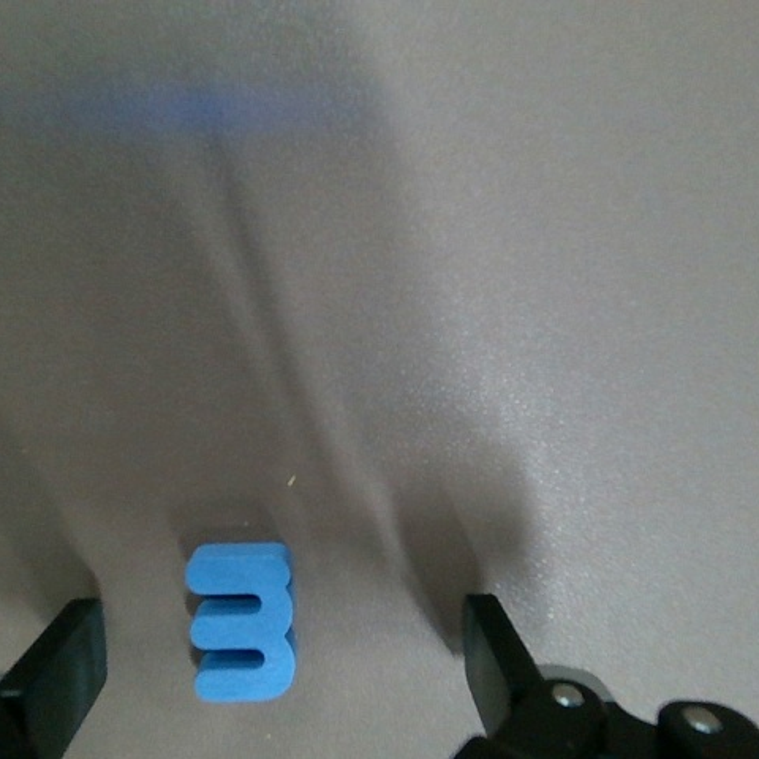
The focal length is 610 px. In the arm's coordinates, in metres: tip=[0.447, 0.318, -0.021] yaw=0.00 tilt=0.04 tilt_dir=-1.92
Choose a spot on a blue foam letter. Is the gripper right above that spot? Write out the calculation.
Blue foam letter: at (241, 620)
Where the gripper would land: (285, 604)
Offset right in the image ≈ -0.009 m
Offset up in the image ≈ 0.008 m (as if seen from straight overhead; perspective puts the point's pixel below the landing spot)
Image right, in the arm's axes = (cos(yaw), sin(yaw)) = (cos(0.00), sin(0.00)) = (1.000, 0.000)
Image up, in the arm's axes = (-sin(yaw), cos(yaw)) = (0.000, 1.000)
Move = offset right × image right + offset up × image up = -0.009 × (1.000, 0.000) + 0.008 × (0.000, 1.000) = (-0.009, 0.008) m
Goal = tip + move = (0.447, 0.318) + (-0.009, 0.008) = (0.438, 0.326) m
Length of the move = √((-0.009)² + 0.008²) = 0.012 m
Lined up (within 0.02 m)? 0.012 < 0.02, so yes
